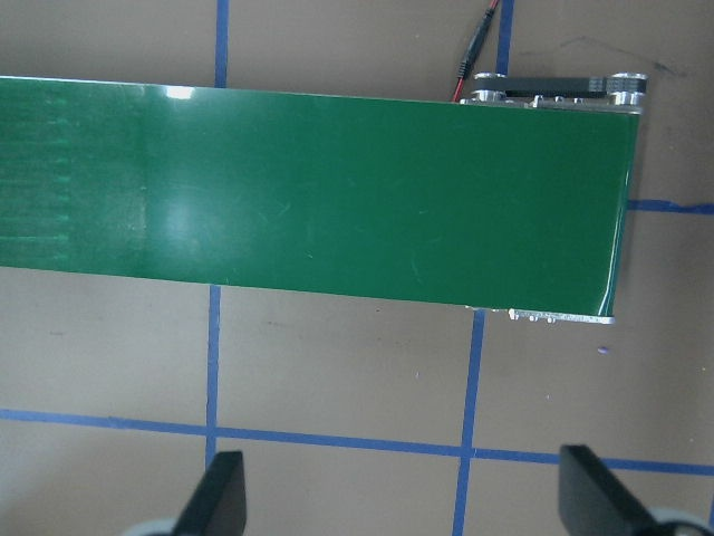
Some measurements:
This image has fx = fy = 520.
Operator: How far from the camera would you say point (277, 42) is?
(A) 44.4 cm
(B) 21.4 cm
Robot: A
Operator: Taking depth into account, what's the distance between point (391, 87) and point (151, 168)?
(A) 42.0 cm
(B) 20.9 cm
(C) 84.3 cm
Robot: B
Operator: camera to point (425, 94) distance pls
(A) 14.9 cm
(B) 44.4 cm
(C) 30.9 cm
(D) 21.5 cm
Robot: B
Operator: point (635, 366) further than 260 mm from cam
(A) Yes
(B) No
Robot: A
